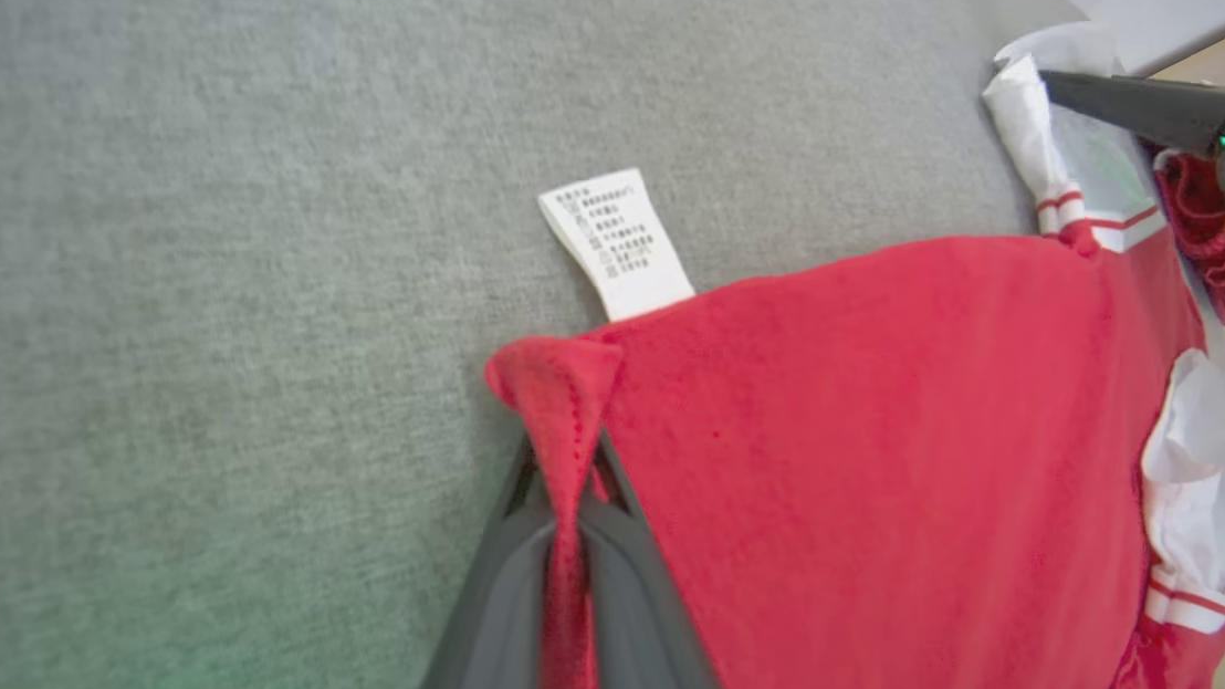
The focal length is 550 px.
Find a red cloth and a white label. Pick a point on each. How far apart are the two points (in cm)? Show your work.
Red cloth: at (876, 414), depth ~ 13.2 cm
White label: at (600, 215), depth ~ 11.5 cm
Gap in the image plane ~ 8.2 cm
Depth gap = 13.2 - 11.5 = 1.7 cm
Straight-line distance = sqrt(gap in the image plane**2 + depth gap**2) = sqrt(8.2**2 + 1.7**2) = 8.4 cm
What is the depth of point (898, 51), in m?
0.19
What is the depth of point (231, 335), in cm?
8.4
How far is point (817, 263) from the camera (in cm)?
13.9
